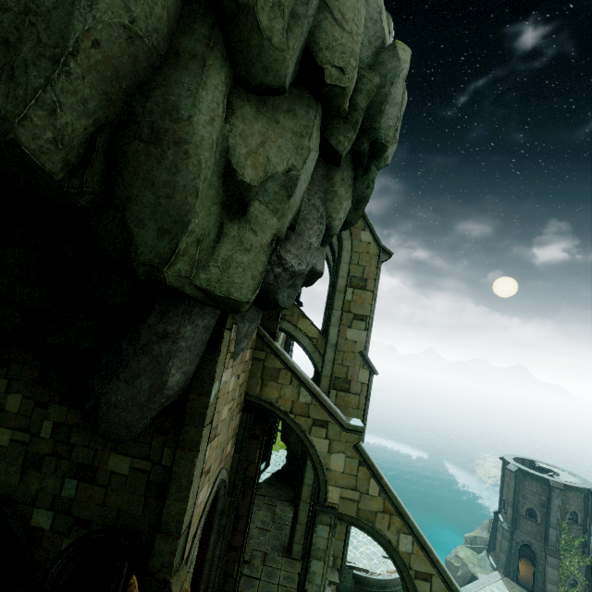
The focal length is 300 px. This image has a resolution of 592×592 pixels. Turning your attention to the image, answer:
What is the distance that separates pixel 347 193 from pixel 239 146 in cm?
434

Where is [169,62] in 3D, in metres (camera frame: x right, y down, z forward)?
(-2.33, -4.32, 5.47)

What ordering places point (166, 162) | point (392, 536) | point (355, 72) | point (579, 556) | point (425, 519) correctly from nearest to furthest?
point (166, 162) → point (355, 72) → point (392, 536) → point (579, 556) → point (425, 519)

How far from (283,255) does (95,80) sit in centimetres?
493

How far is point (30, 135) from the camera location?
430 centimetres

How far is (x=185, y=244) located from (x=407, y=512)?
11.4m

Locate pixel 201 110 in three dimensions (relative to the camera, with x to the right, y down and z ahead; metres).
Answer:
(-1.77, -3.45, 5.51)

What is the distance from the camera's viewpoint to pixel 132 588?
35.8 ft

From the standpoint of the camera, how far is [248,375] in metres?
11.2

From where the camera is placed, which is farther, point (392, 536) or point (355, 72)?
point (392, 536)

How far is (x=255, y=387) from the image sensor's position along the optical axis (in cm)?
1120

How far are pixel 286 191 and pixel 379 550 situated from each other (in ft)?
62.4

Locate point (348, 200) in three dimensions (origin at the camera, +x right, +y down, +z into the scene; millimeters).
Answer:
(1680, -3078, 9516)

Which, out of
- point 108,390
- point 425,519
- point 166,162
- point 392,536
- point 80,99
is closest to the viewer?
point 80,99

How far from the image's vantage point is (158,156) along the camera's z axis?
216 inches

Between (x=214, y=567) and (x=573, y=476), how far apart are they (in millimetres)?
36640

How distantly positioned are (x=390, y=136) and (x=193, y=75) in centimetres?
611

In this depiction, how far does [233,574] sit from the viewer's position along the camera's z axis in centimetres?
1055

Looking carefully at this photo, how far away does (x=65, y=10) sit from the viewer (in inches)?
162

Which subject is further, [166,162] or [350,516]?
[350,516]

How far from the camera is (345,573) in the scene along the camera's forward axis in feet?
46.3

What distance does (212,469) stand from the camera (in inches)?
329

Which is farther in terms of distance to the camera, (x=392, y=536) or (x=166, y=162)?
(x=392, y=536)
